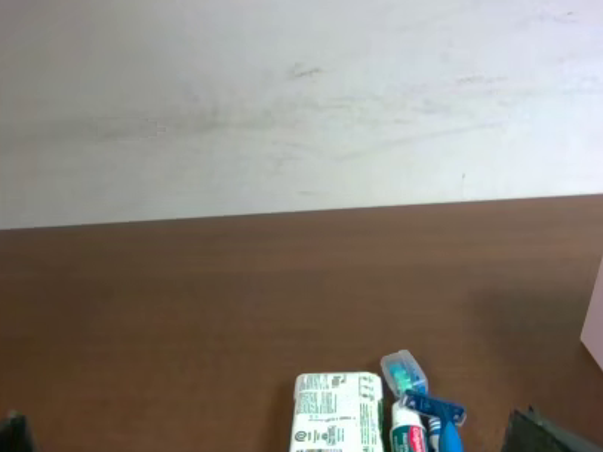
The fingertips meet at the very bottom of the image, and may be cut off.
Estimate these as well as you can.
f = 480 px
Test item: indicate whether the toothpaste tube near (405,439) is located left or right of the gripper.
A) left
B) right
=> B
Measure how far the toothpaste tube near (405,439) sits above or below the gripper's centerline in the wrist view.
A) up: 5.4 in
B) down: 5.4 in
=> B
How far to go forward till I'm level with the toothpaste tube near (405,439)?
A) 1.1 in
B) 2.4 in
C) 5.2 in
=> C
